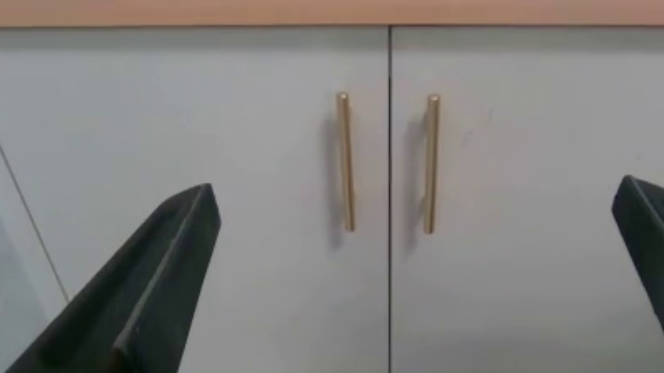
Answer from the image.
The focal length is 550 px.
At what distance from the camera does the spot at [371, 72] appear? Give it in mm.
495 mm
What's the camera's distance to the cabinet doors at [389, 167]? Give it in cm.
54.3 cm
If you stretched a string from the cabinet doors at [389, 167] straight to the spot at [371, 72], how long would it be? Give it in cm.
10.0 cm
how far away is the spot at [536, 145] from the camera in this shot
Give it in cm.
51.2 cm
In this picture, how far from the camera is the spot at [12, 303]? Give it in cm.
64.9 cm
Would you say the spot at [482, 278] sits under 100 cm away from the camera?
yes
